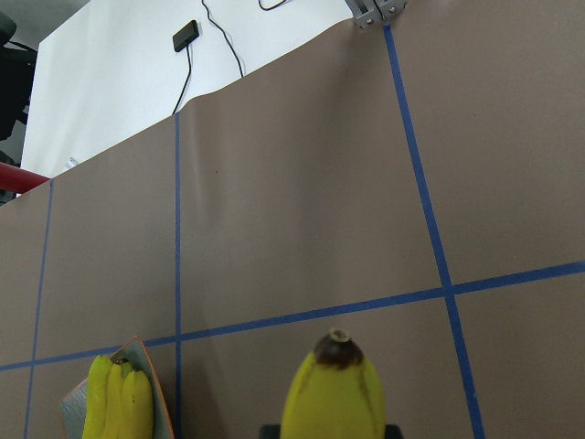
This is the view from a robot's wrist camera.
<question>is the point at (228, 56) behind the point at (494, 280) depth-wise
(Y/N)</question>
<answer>Y</answer>
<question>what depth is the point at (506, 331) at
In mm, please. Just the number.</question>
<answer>409</answer>
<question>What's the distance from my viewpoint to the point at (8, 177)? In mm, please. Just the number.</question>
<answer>1054</answer>
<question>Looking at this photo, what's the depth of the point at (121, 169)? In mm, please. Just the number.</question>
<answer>823</answer>
